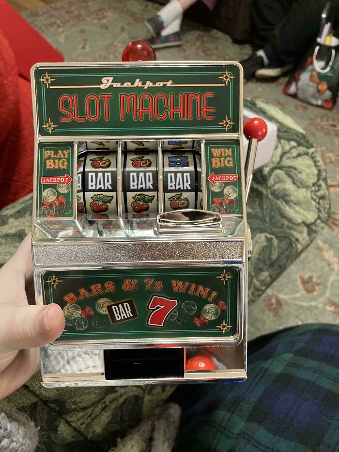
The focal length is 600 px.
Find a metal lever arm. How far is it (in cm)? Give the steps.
Position in the image: (253, 138)
Edge pixels: (246, 202), (257, 117)
Span in the image = √((257 - 246)² + (202 - 117)²) = 86 px
True span ≈ 5.2 cm
Distance = focal length · true span / span in the image = 600 · 5.2 / 86 = 36.3 cm
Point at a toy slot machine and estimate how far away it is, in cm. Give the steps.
Position in the image: (143, 221)
Edge pixels: (138, 63), (147, 381)
Span in the image = √((147 - 138)² + (381 - 63)²) = 318 px
True span ≈ 18.5 cm
Distance = focal length · true span / span in the image = 600 · 18.5 / 318 = 34.9 cm
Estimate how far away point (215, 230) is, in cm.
33.5
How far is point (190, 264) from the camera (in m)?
0.340
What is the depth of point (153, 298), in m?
0.350
